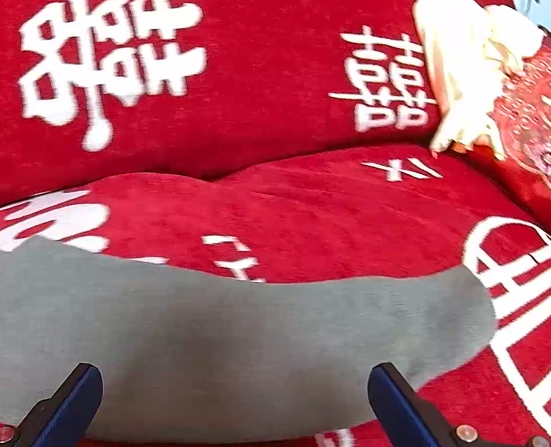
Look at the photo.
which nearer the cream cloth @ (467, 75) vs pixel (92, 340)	pixel (92, 340)
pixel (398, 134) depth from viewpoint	42.8 cm
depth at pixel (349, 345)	18.8 cm
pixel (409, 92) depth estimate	39.8 cm
